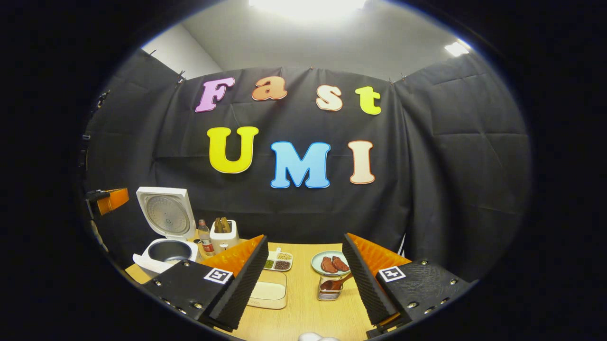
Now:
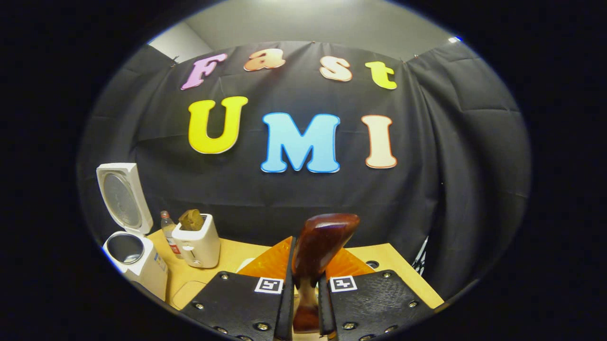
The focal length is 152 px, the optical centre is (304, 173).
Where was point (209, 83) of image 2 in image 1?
[222, 108]
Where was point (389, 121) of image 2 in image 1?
[370, 145]
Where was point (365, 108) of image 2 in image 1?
[352, 134]
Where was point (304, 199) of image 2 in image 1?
[303, 207]
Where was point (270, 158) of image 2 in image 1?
[277, 177]
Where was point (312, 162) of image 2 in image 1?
[309, 180]
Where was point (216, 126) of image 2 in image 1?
[233, 151]
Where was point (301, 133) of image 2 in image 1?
[301, 158]
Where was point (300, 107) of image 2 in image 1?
[300, 135]
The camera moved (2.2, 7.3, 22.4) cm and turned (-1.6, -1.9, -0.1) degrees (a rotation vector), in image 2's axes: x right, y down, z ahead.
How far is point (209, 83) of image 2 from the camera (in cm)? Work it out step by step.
Same point in image 1: (222, 108)
Lens distortion: too large to triangulate
Depth by eye ≈ 55.6 cm
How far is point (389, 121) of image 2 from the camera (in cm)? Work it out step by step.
Same point in image 1: (370, 145)
Lens distortion: too large to triangulate
Depth by eye ≈ 65.3 cm
